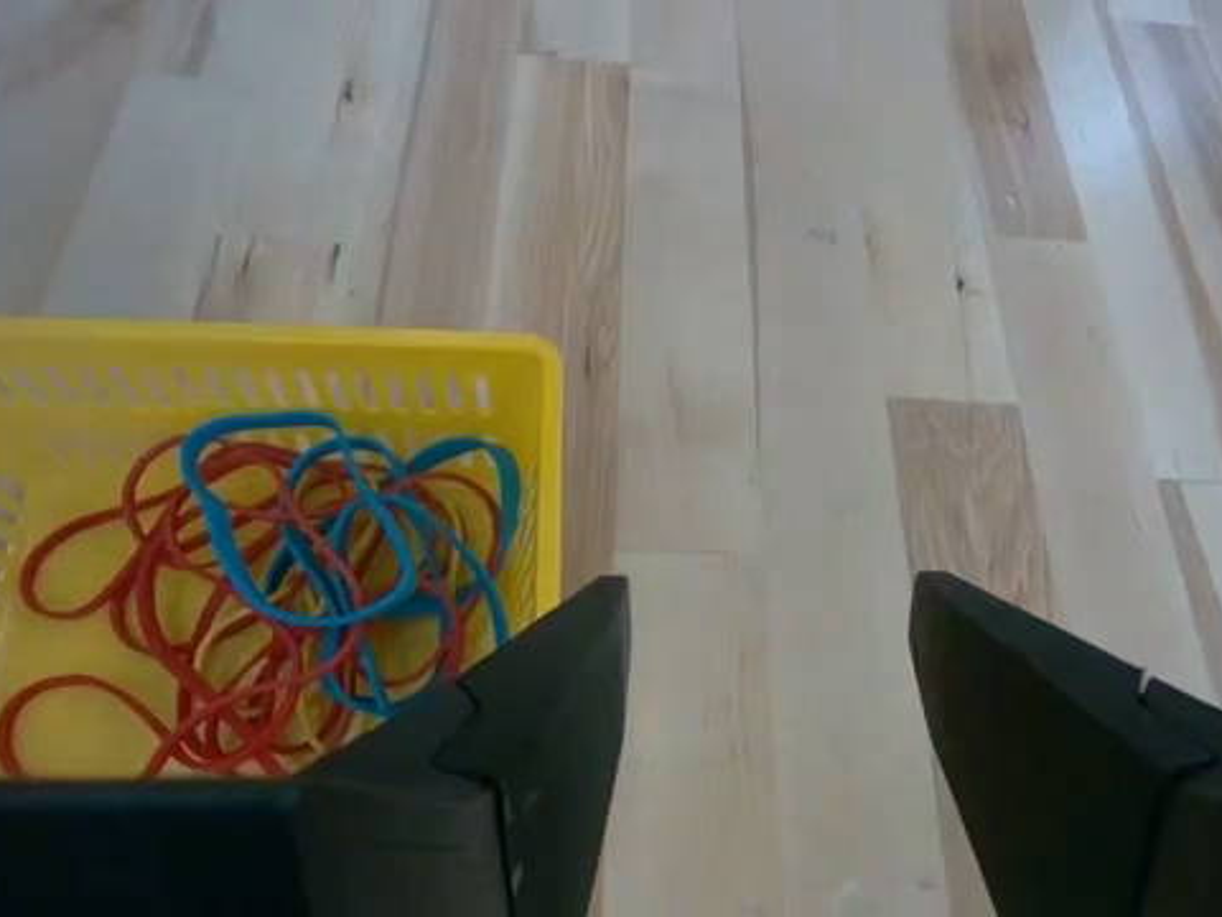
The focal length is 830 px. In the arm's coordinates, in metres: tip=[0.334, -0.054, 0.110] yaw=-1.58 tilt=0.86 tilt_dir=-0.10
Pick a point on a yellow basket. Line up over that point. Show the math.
Yellow basket: pixel (29, 398)
Going straight down, the gripper lands at: (696, 762)
Error right in the picture ≈ -0.167 m
Error up in the picture ≈ 0.073 m
Picture right, in the arm's axes = (cos(yaw), sin(yaw)) = (cos(-1.58), sin(-1.58)) = (-0.009, -1.000)
Picture up, in the arm's axes = (-sin(yaw), cos(yaw)) = (1.000, -0.009)
Move = error right × picture right + error up × picture up = -0.167 × (-0.009, -1.000) + 0.073 × (1.000, -0.009) = (0.075, 0.166) m
Goal = tip + move = (0.334, -0.054) + (0.075, 0.166) = (0.409, 0.112) m
Length of the move = √(0.075² + 0.166²) = 0.182 m
Lined up to begin with (within 0.02 m)? 0.182 ≥ 0.02, so no
